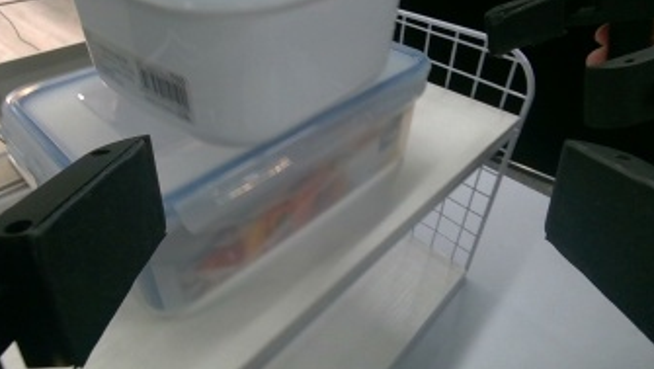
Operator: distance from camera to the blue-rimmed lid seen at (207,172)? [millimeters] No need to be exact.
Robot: approx. 159 millimetres
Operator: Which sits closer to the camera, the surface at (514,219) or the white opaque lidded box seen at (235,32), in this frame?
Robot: the white opaque lidded box seen at (235,32)
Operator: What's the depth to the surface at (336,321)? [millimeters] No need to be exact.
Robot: approx. 396 millimetres
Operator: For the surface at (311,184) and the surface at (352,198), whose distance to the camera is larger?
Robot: the surface at (352,198)
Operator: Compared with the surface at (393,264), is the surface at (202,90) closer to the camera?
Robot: yes
